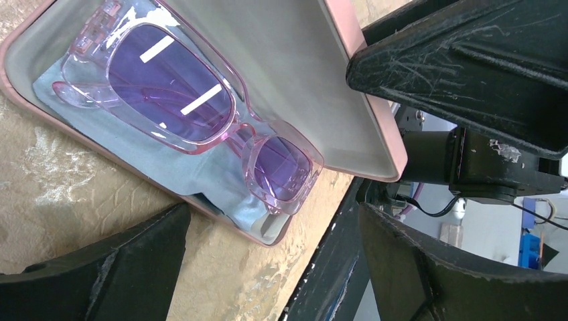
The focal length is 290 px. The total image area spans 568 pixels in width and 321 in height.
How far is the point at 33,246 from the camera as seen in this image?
0.345 feet

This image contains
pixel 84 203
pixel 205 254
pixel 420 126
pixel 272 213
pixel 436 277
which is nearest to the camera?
pixel 436 277

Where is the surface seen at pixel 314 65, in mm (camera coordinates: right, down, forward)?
(11, -43, 126)

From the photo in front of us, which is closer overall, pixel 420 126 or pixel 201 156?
pixel 201 156

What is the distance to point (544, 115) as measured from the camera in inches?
4.01

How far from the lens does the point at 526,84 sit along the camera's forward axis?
98 mm

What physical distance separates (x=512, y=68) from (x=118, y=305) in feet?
0.482

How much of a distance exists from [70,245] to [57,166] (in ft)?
0.105

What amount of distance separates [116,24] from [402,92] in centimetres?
11.2

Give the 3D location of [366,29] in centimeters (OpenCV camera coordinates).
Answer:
(3.2, -5.6, 11.9)

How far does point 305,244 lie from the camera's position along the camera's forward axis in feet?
0.791

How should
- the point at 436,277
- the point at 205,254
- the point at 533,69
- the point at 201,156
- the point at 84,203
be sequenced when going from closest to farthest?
the point at 436,277, the point at 533,69, the point at 84,203, the point at 201,156, the point at 205,254

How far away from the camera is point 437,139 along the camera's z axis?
1.035 ft

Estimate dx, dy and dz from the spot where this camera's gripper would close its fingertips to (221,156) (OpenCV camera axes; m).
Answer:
(-0.027, -0.028, 0.000)

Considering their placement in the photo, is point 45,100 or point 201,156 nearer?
point 45,100

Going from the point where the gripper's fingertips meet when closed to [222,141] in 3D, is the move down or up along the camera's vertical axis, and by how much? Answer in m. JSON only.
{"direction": "up", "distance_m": 0.035}

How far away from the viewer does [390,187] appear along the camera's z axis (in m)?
0.331

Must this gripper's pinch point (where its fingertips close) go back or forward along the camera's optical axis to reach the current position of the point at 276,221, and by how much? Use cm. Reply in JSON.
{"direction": "forward", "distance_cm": 4.4}

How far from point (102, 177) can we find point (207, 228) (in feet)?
0.206

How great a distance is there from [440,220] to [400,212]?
255mm

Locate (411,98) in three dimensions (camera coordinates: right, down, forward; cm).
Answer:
(4.7, -2.5, 11.0)

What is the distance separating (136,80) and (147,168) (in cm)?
3.6

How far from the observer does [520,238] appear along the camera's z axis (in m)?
2.196

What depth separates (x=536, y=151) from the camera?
0.338 ft

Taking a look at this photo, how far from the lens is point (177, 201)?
149mm

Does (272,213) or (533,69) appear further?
(272,213)

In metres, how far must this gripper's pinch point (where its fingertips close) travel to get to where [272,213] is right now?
0.038
